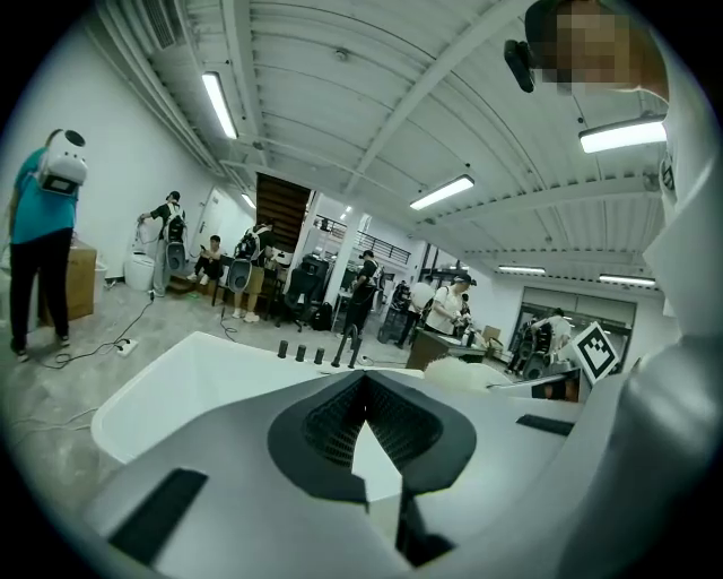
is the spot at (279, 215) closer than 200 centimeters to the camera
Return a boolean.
False
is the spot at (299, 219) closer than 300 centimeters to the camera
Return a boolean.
False
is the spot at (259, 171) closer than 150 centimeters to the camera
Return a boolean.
False
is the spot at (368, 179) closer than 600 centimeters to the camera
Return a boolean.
True
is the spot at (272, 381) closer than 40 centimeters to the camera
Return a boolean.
False
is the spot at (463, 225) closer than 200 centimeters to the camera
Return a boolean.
False
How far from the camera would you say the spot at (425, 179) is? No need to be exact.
About 226 centimeters.
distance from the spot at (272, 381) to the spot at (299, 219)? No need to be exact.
About 406 centimeters.
